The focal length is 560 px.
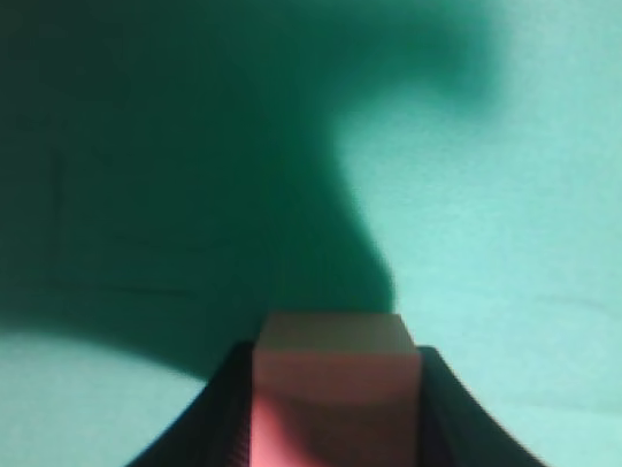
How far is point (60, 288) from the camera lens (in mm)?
123

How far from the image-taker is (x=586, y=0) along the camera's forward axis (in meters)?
0.124

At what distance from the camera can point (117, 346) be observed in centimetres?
12.8

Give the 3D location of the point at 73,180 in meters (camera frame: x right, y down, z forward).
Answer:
(-0.048, -0.011, 0.118)

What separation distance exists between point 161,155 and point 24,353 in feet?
0.169

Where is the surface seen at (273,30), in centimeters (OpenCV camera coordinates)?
(-0.8, -4.2, 11.7)

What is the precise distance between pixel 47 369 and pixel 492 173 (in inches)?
4.27

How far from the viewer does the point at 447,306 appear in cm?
13.7

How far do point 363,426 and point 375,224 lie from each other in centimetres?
4.6

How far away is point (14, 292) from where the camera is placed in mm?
122

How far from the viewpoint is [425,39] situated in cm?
12.1

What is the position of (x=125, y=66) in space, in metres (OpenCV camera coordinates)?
(-0.037, -0.033, 0.114)

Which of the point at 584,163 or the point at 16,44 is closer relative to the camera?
the point at 16,44

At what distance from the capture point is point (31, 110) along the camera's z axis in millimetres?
113

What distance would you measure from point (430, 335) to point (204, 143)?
0.231 ft

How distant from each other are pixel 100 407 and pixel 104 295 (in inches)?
1.04

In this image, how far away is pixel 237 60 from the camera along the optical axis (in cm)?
11.7

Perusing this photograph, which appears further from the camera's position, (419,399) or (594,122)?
(594,122)

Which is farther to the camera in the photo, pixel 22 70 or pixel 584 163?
pixel 584 163

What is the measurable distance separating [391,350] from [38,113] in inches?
3.24

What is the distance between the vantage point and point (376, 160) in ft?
0.414
